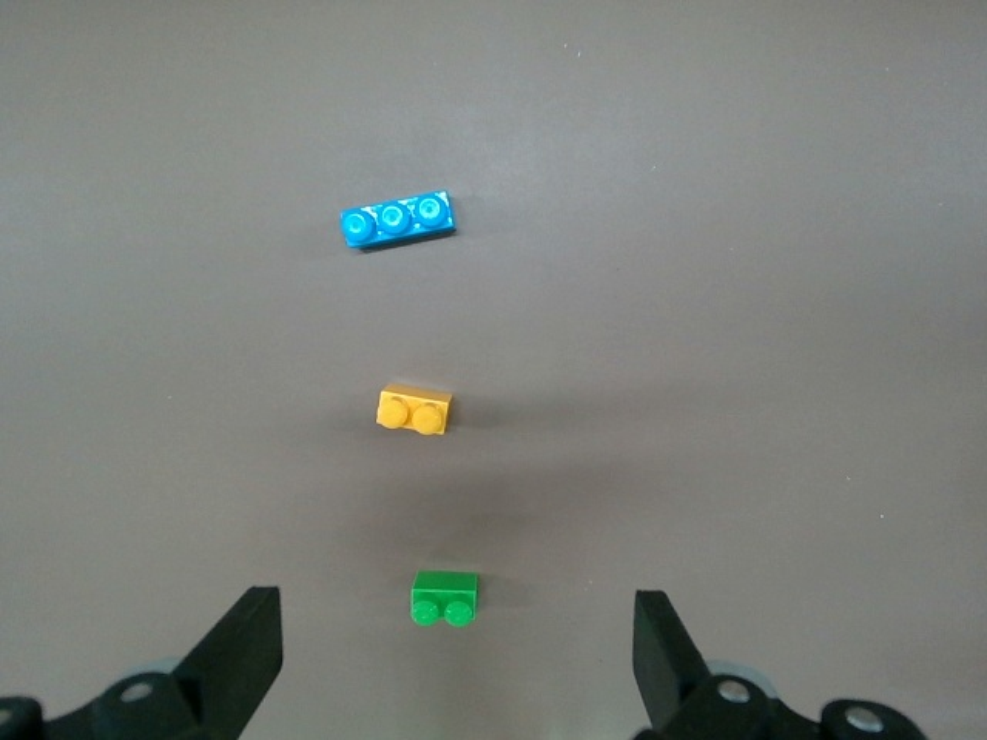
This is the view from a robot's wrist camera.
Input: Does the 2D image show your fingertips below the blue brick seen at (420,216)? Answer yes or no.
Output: Yes.
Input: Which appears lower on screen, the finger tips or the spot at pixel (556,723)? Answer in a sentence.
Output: In the picture, the spot at pixel (556,723) appears lower than the finger tips.
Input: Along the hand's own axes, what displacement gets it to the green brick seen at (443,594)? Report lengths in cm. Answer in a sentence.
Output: The fingertips will meet the green brick seen at (443,594) after a gripper-frame move of 4.4 centimeters left, 18.6 centimeters down and 40.1 centimeters forward.
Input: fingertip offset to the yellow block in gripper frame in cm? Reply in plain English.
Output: 7.3 centimeters left, 0.1 centimeters up and 37.7 centimeters forward, relative to the hand.
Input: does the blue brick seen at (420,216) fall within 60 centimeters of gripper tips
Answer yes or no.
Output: yes
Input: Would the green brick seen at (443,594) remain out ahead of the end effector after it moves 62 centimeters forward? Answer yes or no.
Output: no
